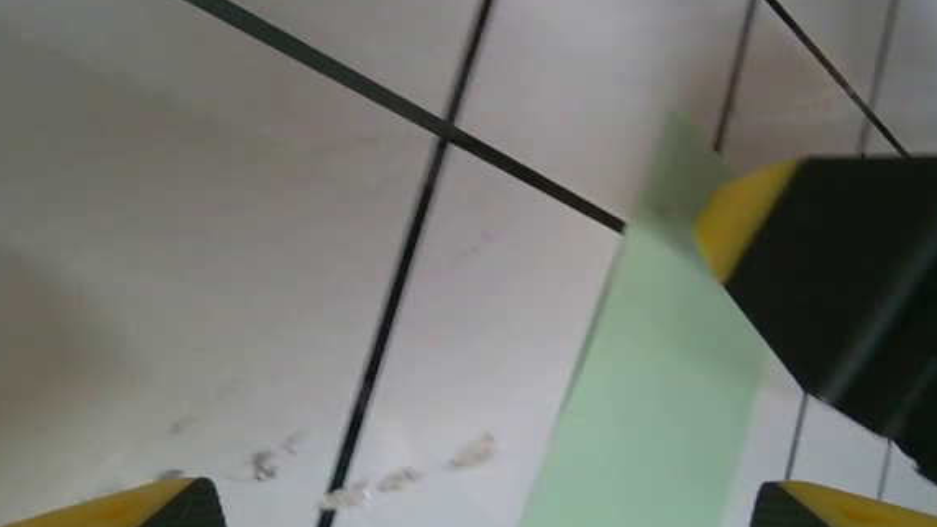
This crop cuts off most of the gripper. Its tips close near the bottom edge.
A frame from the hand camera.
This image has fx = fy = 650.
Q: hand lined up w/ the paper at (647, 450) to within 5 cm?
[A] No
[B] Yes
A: A
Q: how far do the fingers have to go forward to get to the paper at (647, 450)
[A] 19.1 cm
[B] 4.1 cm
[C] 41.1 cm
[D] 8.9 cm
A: D
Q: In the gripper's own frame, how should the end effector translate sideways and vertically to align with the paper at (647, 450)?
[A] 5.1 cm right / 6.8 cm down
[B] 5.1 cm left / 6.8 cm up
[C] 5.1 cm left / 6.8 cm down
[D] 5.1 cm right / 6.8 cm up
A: A
